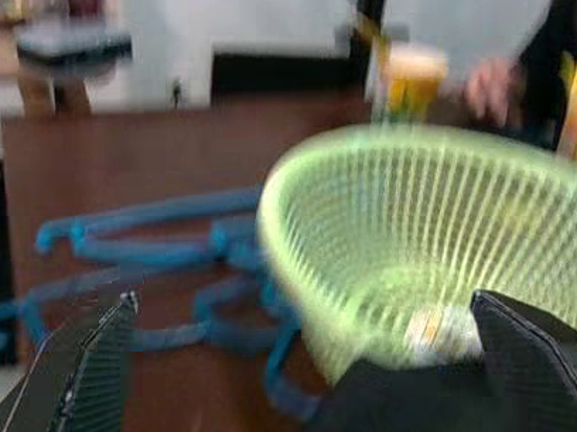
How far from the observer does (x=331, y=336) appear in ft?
0.87

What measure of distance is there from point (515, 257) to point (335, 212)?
0.13 metres

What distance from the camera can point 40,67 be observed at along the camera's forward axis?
2.336 ft

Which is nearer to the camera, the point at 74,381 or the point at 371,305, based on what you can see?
the point at 74,381

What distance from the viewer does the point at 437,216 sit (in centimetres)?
42.8

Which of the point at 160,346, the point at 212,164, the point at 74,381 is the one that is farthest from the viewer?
the point at 212,164

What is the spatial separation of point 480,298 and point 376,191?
1.007 ft

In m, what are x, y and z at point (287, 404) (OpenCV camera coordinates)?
(-0.001, 0.105, 0.312)

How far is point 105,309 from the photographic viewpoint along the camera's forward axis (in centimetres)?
9.8

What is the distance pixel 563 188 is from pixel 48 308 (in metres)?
0.35

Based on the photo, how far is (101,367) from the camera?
0.285 ft

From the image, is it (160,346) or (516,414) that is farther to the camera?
(160,346)

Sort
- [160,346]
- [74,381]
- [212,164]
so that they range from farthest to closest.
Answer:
[212,164]
[160,346]
[74,381]

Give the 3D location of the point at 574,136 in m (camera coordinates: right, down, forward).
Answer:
(0.280, -0.078, 0.575)

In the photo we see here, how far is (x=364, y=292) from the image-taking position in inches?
15.91

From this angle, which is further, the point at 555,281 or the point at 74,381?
the point at 555,281

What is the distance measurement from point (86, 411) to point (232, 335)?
0.28m

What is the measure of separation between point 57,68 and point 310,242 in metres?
0.50

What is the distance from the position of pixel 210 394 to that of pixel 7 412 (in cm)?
25.0

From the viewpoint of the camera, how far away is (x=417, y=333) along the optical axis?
0.39 metres

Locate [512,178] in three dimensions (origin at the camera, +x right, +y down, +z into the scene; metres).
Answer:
(0.159, -0.026, 0.414)

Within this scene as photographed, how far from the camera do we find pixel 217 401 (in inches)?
12.15

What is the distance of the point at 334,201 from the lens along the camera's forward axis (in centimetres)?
40.1
